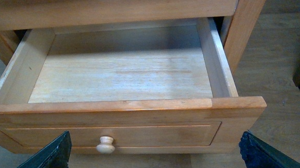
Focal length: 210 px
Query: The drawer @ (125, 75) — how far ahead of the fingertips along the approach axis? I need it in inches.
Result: Still 10.8 inches.
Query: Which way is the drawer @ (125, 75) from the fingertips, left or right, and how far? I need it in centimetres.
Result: 2.7 centimetres to the left, more or less.
